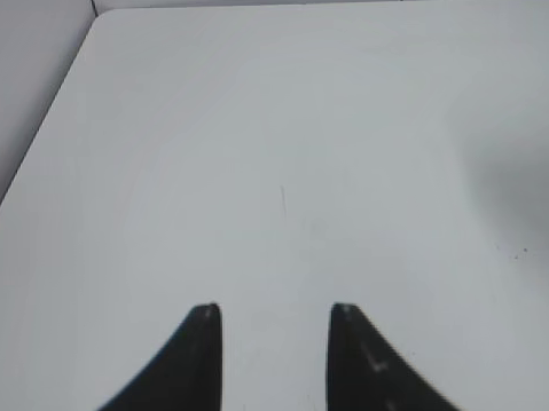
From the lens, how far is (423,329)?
392 mm

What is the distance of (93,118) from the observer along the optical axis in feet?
1.867

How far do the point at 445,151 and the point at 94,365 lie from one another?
13.32 inches

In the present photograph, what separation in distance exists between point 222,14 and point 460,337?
484 millimetres

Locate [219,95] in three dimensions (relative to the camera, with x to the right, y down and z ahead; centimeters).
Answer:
(-5.7, -11.4, 58.2)

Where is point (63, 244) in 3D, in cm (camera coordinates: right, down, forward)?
(-17.3, 3.2, 45.9)

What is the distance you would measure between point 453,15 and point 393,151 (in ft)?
0.805

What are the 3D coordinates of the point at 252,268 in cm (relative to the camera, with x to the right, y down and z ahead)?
(-1.7, 4.8, 43.2)

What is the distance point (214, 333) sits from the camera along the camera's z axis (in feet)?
0.344

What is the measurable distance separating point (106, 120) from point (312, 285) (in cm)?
28.6

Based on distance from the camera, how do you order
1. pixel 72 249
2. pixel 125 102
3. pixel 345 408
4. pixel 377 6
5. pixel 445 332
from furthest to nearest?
pixel 377 6
pixel 125 102
pixel 72 249
pixel 445 332
pixel 345 408

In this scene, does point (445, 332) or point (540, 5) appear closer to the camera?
point (445, 332)

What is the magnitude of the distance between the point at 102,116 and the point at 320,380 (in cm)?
35.3

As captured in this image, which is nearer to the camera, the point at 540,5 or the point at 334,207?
the point at 334,207

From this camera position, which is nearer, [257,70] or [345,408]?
[345,408]

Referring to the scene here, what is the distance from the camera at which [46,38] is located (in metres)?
0.630

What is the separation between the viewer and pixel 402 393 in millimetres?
84

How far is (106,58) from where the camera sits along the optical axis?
643 millimetres

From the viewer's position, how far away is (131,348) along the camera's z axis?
393mm

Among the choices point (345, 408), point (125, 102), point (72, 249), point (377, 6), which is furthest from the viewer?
point (377, 6)

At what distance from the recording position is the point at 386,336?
15.34 inches

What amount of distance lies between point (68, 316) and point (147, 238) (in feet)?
0.278

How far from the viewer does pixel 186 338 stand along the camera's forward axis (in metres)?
0.099
